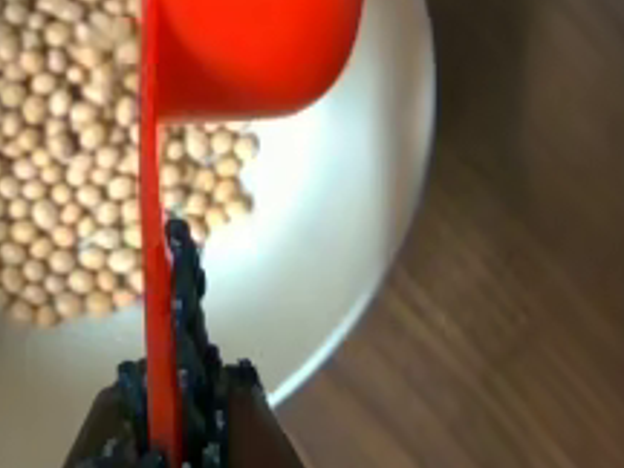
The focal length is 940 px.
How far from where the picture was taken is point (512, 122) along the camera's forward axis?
12.39 inches

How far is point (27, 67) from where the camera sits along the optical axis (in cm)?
23.3

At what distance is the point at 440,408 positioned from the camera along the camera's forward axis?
304 millimetres

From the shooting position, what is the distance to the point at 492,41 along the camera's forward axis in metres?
0.32

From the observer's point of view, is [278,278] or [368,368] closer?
[278,278]

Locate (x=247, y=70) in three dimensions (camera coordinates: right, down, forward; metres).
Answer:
(-0.008, -0.020, 0.114)

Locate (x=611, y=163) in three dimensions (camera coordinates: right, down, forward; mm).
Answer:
(94, -24, 321)

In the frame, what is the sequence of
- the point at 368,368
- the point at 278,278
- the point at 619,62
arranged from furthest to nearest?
the point at 619,62
the point at 368,368
the point at 278,278

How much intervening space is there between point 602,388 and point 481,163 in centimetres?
7.8

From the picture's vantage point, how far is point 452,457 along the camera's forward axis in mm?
304

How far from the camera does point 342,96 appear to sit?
0.23 metres

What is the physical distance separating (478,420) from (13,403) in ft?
0.50

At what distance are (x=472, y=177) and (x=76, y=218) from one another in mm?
133

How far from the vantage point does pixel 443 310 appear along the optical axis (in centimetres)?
30.6

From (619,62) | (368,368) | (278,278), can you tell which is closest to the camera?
(278,278)

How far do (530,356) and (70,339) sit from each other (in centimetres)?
14.8

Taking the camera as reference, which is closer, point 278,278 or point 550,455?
point 278,278

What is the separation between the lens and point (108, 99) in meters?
0.24

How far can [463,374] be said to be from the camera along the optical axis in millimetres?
306

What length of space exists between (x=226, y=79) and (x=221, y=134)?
0.14 metres

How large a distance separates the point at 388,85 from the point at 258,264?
60 mm

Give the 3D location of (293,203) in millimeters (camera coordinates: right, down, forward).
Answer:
(-5, -8, 241)

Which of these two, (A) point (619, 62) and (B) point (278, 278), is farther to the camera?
(A) point (619, 62)
